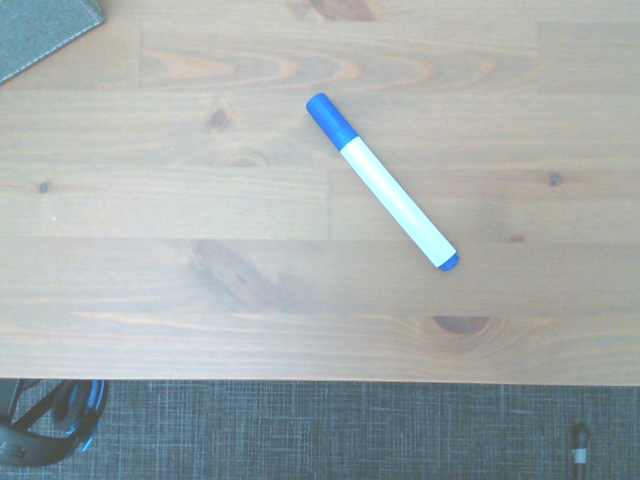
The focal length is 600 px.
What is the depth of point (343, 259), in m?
0.371
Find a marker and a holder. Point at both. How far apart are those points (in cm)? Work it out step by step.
Marker: at (385, 186), depth ≈ 35.9 cm
Holder: at (39, 29), depth ≈ 35.0 cm
Gap across the image ≈ 21.8 cm
Depth gap = 35.9 - 35.0 = 0.9 cm
Straight-line distance = √(gap across the image² + depth gap²) = √(21.8² + 0.9²) = 21.8 cm
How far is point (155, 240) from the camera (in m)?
0.372
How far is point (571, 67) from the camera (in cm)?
37.7
